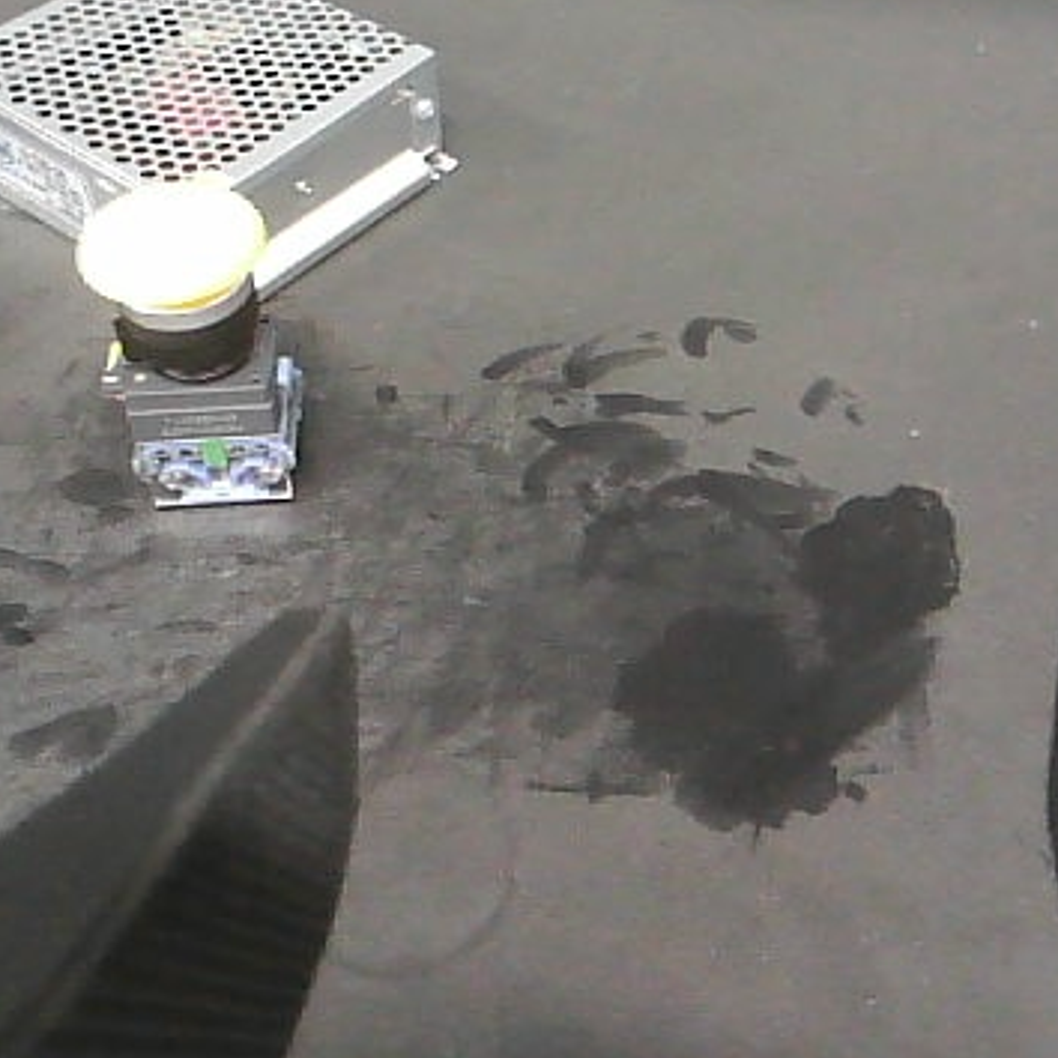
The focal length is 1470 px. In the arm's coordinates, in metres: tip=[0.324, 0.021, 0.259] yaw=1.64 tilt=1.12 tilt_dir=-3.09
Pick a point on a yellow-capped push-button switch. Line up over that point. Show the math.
Yellow-capped push-button switch: pixel (186, 315)
Spot straight below the gripper: below the picture
Error right in the picture ~ -0.105 m
Error up in the picture ~ 0.163 m
Picture right, in the arm's axes = (cos(yaw), sin(yaw)) = (cos(1.64), sin(1.64)) = (-0.069, 0.998)
Picture up, in the arm's axes = (-sin(yaw), cos(yaw)) = (-0.998, -0.069)
Move = error right * picture right + error up * picture up = -0.105 * (-0.069, 0.998) + 0.163 * (-0.998, -0.069) = (-0.155, -0.116) m
Goal = tip + move = (0.324, 0.021) + (-0.155, -0.116) = (0.169, -0.095) m
Length of the move = sqrt((-0.155)**2 + (-0.116)**2) = 0.194 m
Lined up to begin with (within 0.02 m)? 0.194 >= 0.02, so no
